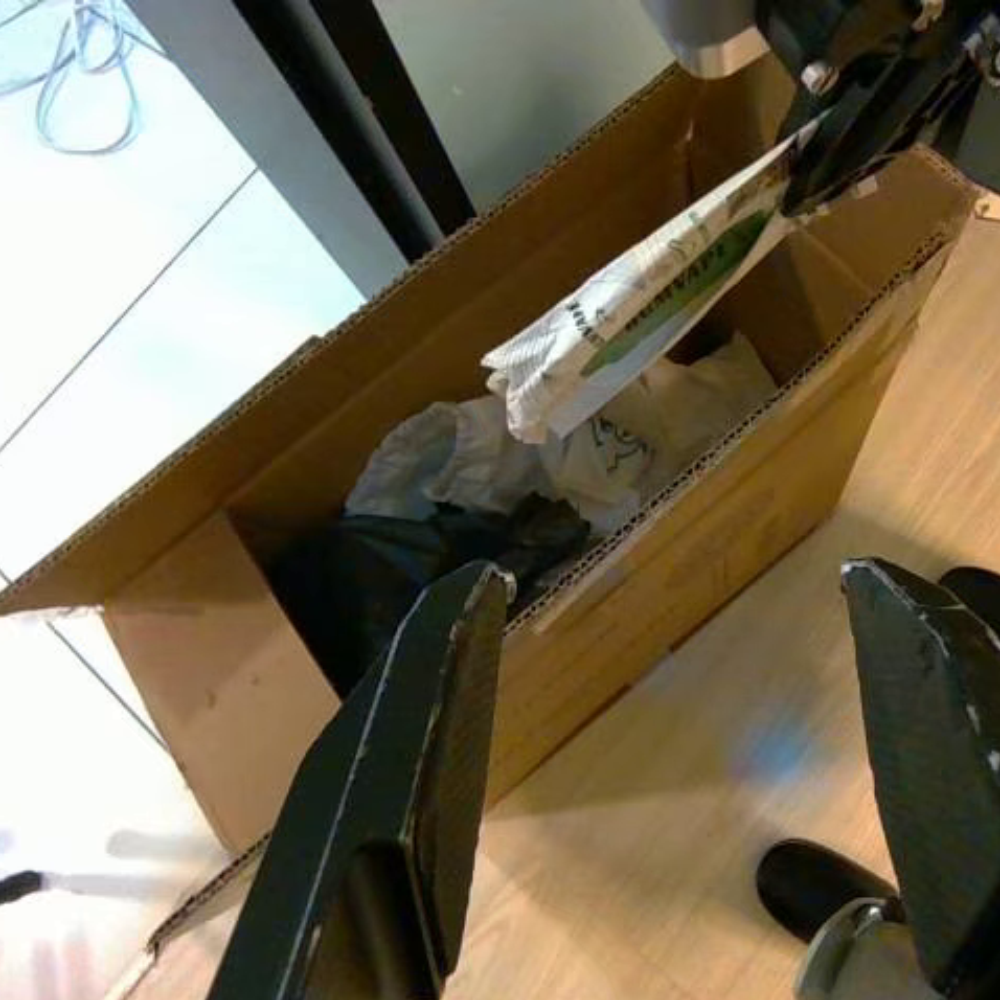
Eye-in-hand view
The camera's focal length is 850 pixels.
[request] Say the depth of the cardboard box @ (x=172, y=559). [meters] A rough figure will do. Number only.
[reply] 0.44
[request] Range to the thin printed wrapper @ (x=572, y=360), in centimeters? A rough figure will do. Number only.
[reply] 26
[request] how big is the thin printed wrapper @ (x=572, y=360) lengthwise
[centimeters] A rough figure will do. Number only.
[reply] 10
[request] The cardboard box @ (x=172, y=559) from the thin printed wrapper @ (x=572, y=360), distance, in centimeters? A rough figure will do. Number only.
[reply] 29
